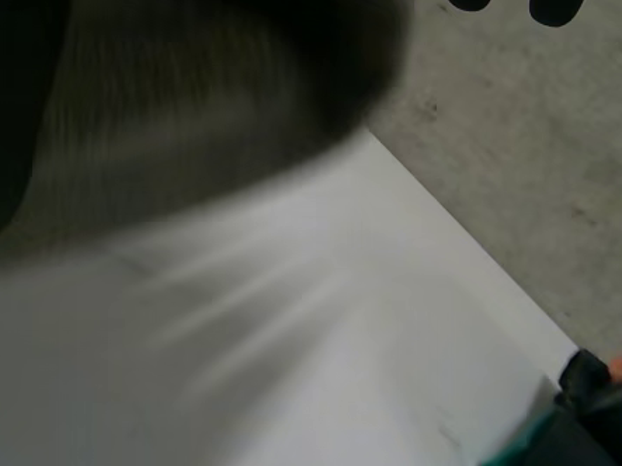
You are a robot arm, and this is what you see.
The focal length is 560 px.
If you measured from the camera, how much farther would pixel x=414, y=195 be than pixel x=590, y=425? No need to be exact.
Around 36 cm
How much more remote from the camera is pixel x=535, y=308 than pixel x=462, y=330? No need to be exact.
Around 21 cm
